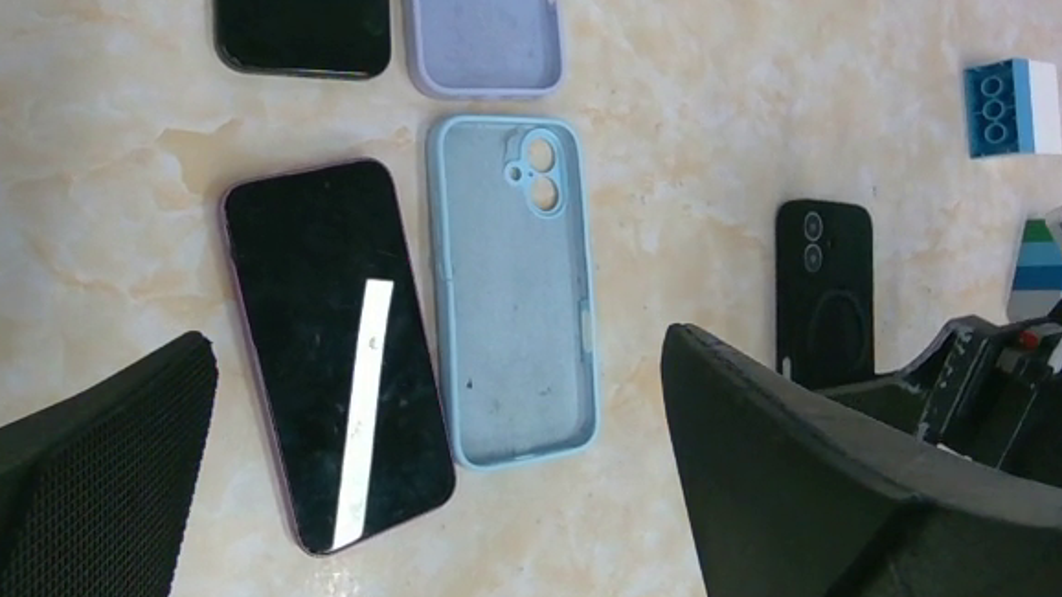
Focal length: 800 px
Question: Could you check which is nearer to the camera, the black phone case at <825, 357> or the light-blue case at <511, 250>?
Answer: the light-blue case

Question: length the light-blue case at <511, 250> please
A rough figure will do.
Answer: 15 centimetres

